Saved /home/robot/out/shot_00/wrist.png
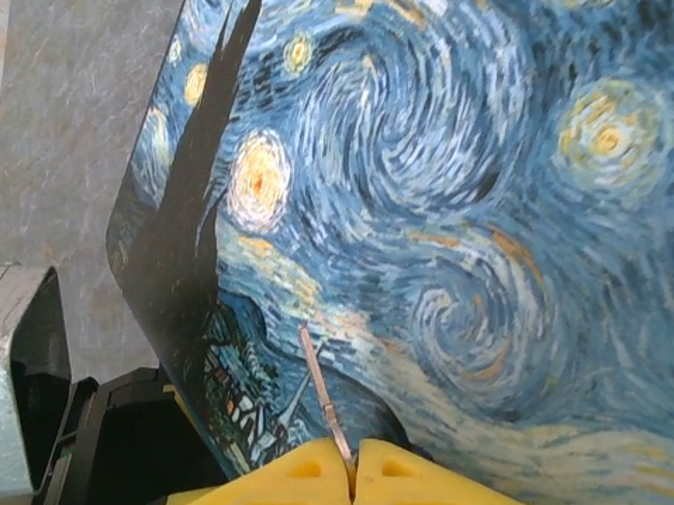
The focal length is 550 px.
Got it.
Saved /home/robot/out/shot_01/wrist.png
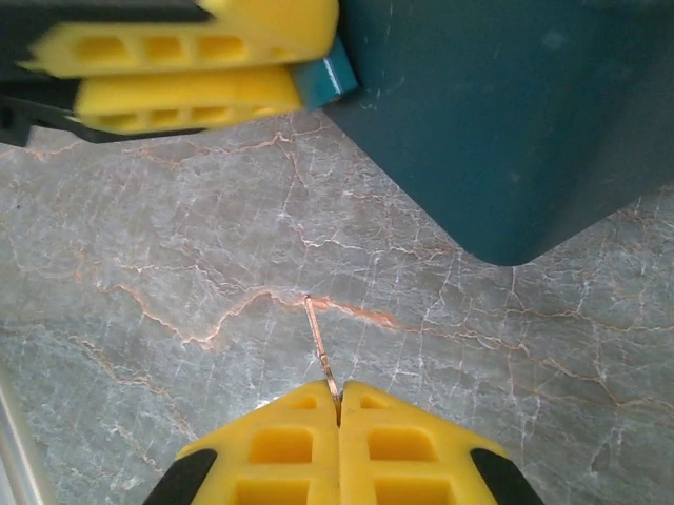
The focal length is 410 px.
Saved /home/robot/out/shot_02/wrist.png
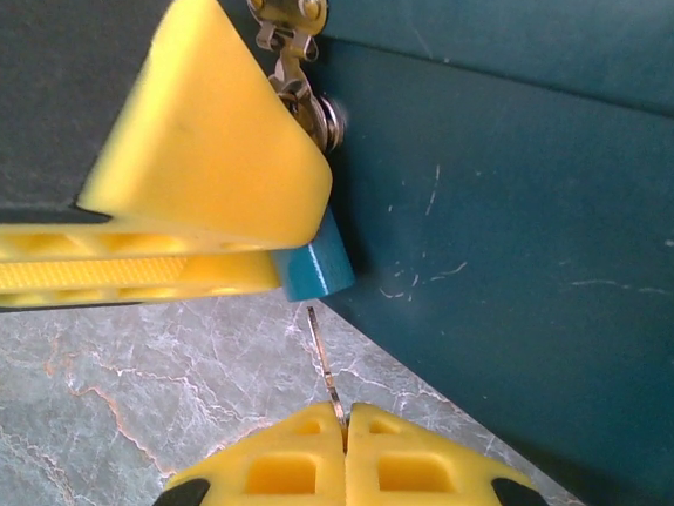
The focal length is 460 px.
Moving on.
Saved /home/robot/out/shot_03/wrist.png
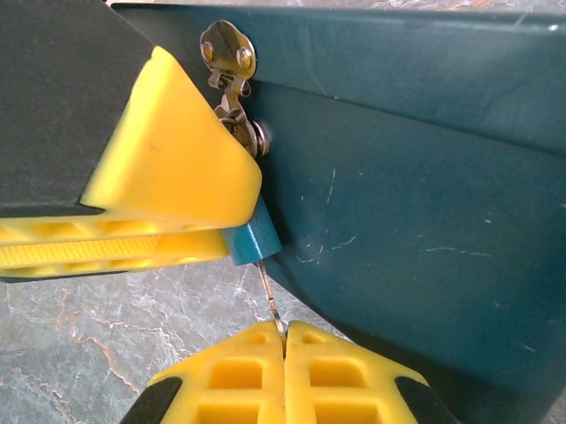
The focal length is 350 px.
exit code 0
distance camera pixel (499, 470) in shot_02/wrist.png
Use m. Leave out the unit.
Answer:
0.066
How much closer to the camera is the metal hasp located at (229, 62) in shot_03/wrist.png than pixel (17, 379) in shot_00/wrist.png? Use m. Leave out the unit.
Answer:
0.032
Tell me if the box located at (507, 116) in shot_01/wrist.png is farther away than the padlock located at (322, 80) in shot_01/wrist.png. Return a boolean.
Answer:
false
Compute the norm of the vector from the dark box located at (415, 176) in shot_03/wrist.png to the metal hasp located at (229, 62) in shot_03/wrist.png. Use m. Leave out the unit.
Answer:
0.049
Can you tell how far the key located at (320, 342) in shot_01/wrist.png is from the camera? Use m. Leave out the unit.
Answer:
0.183
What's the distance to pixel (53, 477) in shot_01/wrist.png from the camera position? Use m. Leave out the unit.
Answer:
0.237
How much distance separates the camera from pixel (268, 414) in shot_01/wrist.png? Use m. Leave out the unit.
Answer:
0.076
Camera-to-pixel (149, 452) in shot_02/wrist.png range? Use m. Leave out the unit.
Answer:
0.215
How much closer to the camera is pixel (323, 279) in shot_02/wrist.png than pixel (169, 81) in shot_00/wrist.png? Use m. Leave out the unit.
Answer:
0.069
